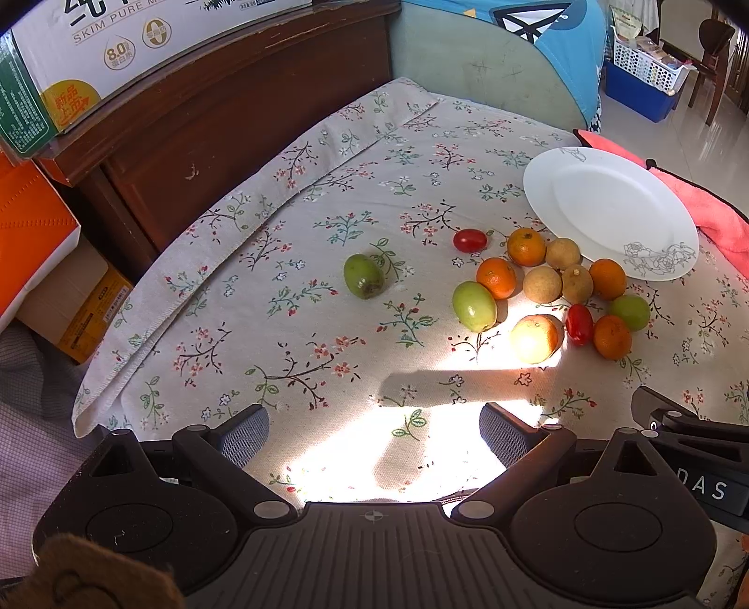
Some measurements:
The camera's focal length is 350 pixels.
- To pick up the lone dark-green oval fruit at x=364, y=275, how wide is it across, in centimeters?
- 2.7 centimeters
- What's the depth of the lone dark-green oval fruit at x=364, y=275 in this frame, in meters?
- 0.246 meters
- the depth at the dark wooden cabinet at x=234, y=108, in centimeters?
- 26.2 centimeters
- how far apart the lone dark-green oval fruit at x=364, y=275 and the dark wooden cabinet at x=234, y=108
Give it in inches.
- 8.2 inches
